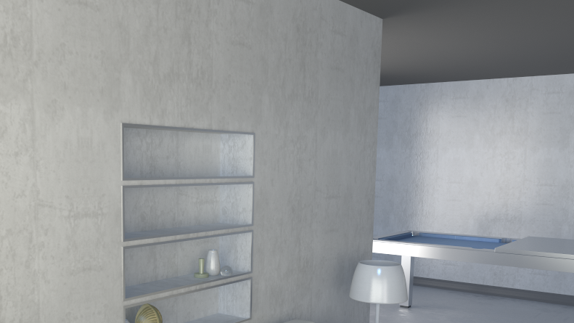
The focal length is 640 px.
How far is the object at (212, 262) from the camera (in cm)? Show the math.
Opposite edges: (212, 249), (212, 276)
True span: about 13.9 cm
Span in the image = 276 - 249 = 27 px
Distance = focal length * true span / span in the image = 640 * 13.9 / 27 = 329.5 cm
